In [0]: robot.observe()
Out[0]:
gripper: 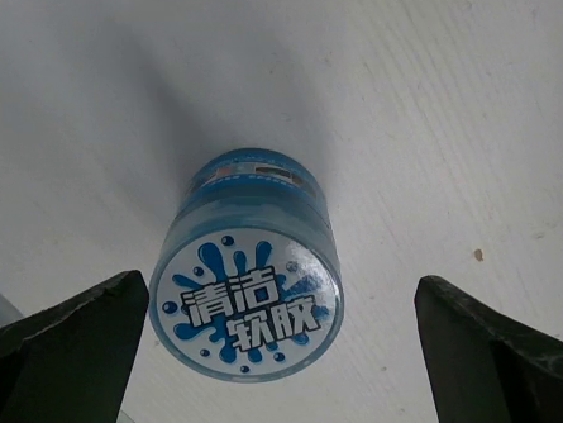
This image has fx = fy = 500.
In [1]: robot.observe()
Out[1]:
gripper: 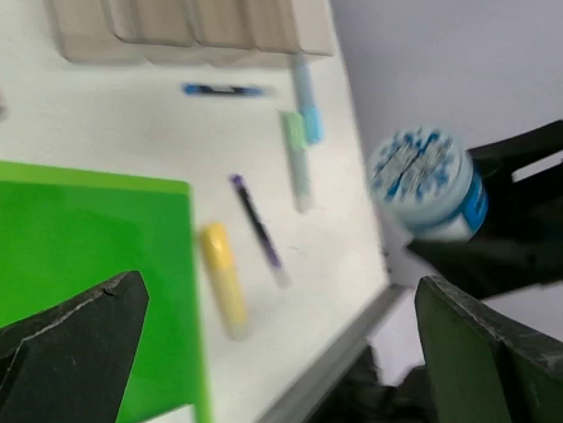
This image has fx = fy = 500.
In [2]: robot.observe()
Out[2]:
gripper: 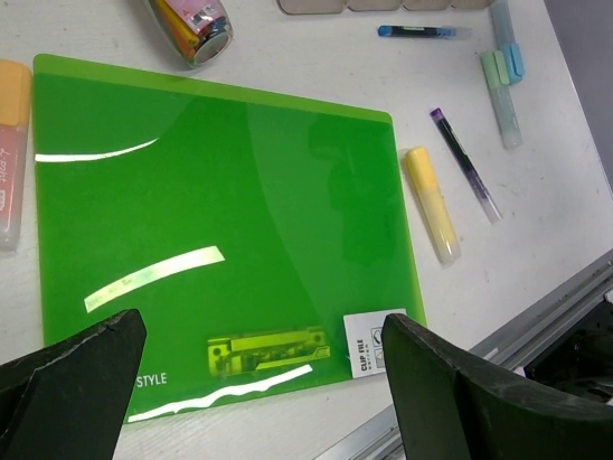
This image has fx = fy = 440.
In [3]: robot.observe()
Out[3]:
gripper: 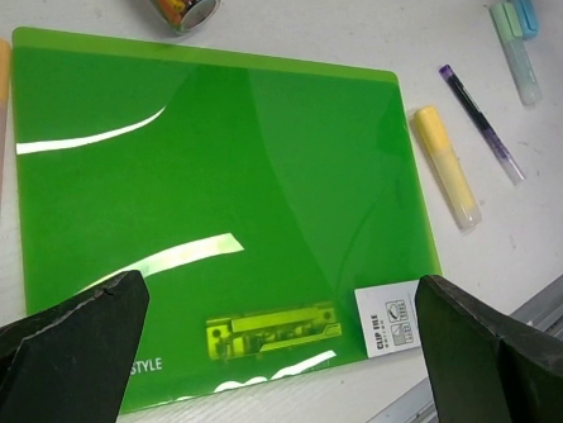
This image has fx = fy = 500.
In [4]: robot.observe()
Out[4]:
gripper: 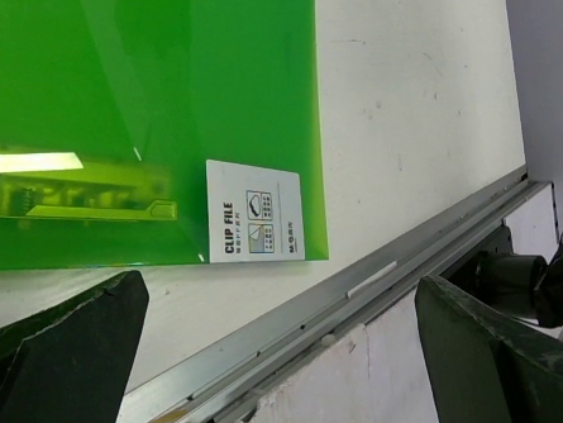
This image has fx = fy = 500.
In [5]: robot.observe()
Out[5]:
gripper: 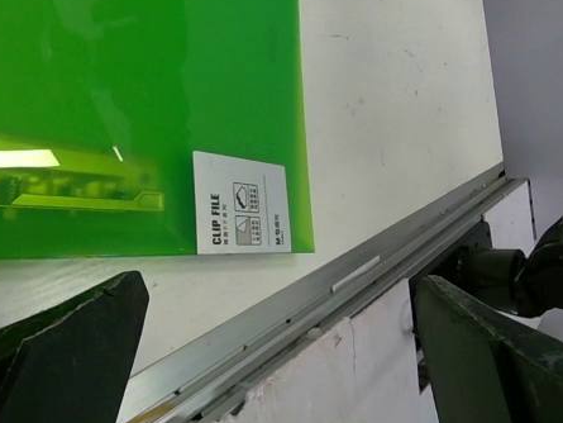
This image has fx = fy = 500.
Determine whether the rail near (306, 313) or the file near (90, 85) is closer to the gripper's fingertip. Closer one's the file.
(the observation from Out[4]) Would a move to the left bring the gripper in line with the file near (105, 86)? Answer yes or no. Yes.
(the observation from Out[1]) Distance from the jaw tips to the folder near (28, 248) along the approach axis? 0.115 m ahead.
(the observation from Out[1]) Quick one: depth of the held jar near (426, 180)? It's 0.292 m away.
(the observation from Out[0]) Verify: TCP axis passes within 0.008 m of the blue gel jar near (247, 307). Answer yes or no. No.
